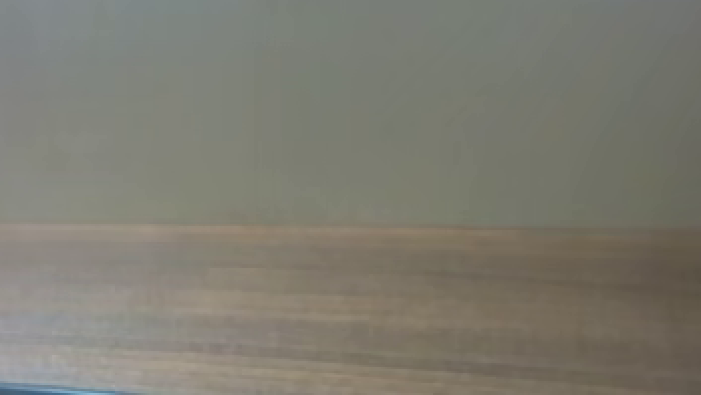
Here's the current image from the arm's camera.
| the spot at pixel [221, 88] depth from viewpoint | 0.626 m. |
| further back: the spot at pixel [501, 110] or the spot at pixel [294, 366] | The spot at pixel [501, 110]. |
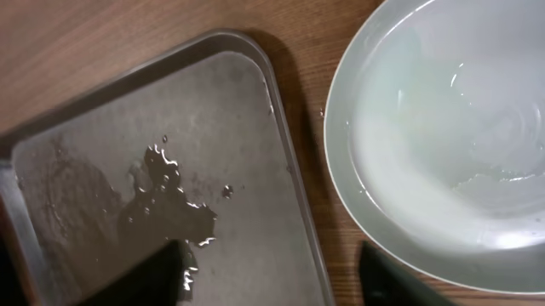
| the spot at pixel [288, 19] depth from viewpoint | 0.203 m. |
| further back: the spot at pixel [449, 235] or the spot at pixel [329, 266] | The spot at pixel [329, 266]. |
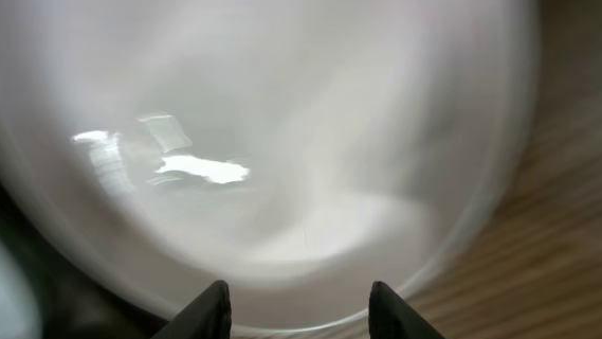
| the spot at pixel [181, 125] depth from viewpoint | 0.134 m. |
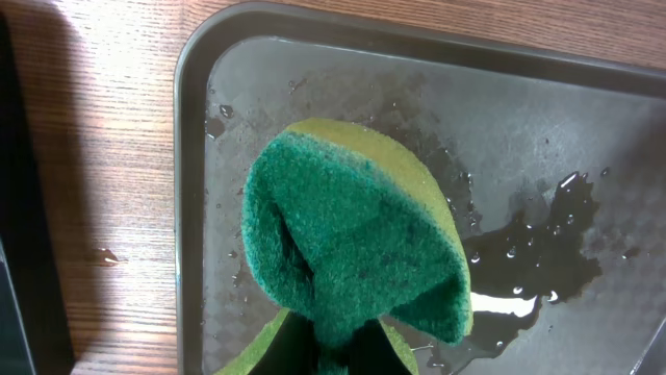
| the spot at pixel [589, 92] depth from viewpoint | 0.216 m. |
